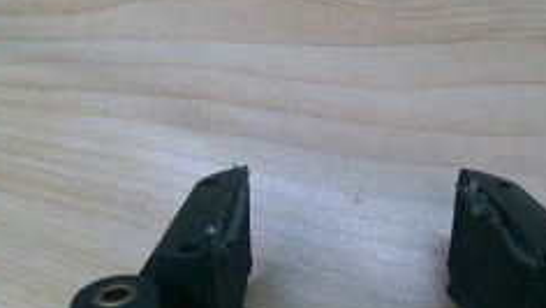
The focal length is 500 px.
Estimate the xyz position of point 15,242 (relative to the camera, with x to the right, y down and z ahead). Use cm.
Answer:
(-6.2, 2.2, 12.6)

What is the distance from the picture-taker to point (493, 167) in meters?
0.118

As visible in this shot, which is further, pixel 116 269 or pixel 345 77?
pixel 345 77

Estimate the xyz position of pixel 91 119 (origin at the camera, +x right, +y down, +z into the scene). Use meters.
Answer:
(-0.050, -0.009, 0.143)

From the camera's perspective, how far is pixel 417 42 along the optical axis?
14.2 centimetres

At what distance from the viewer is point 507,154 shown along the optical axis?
119 millimetres

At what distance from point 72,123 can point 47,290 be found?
4.7 cm

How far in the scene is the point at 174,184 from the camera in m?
0.128

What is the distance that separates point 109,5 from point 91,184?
66mm

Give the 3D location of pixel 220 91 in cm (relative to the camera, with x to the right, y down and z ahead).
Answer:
(-1.4, -1.7, 14.2)

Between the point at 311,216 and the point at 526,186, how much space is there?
0.051 meters

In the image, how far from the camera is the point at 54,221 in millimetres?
127

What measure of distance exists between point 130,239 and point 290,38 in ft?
0.238

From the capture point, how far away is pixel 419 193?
117 millimetres

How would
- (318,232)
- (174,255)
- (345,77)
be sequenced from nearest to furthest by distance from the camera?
(174,255) → (318,232) → (345,77)

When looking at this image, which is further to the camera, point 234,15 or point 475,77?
point 234,15

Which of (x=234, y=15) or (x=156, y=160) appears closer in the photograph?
(x=156, y=160)

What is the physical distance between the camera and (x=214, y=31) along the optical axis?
6.13 inches

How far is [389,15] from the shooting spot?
0.150m

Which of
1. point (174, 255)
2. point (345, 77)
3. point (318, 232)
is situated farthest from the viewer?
point (345, 77)

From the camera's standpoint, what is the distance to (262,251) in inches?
4.51

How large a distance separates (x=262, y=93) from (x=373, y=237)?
5.1cm
